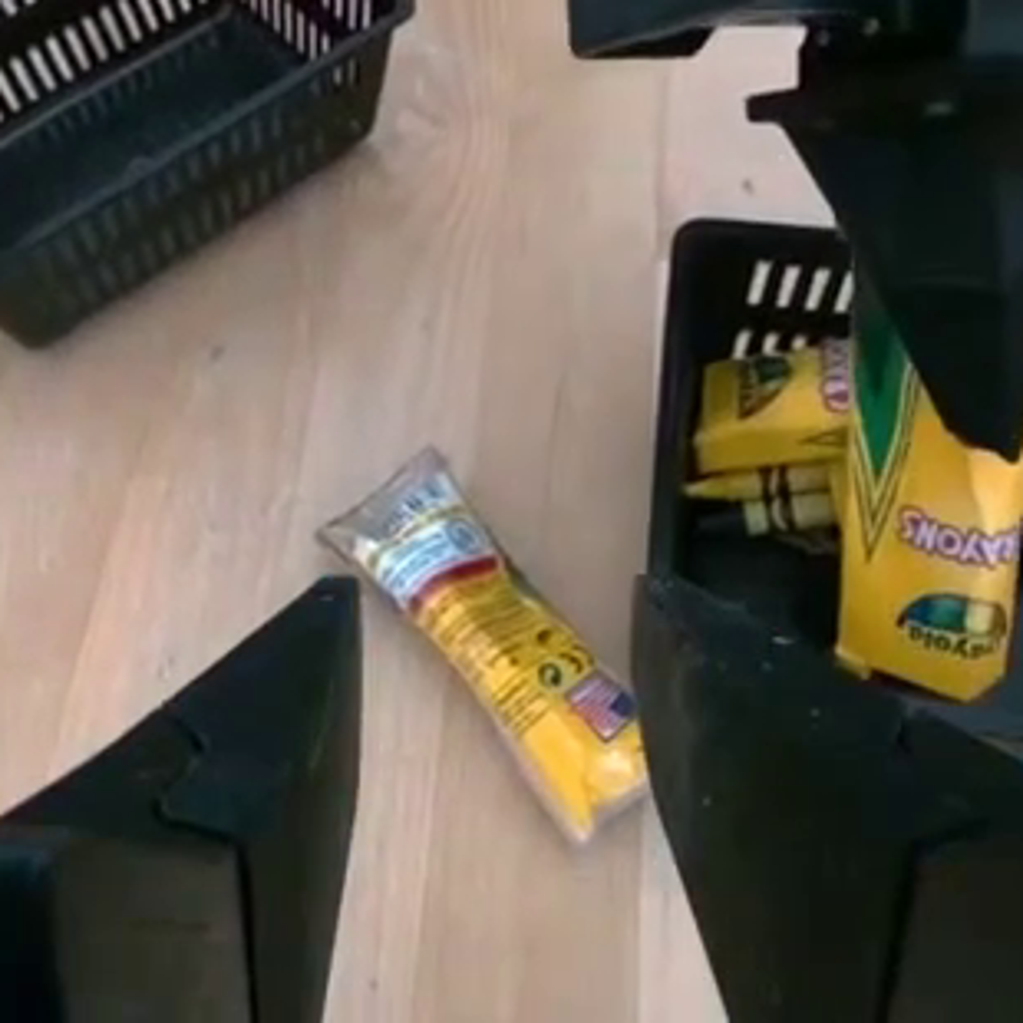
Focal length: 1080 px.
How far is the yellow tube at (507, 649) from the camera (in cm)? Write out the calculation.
Real span ≈ 9.2 cm
Opposite edges: (377, 491), (632, 802)
Span in pixels = sqrt((632 - 377)^2 + (802 - 491)^2) = 402 px
Depth = focal length * real span / span in pixels = 1080 * 9.2 / 402 = 24.7 cm
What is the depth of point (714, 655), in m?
0.086
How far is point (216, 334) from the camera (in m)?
0.315
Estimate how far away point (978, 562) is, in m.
0.207
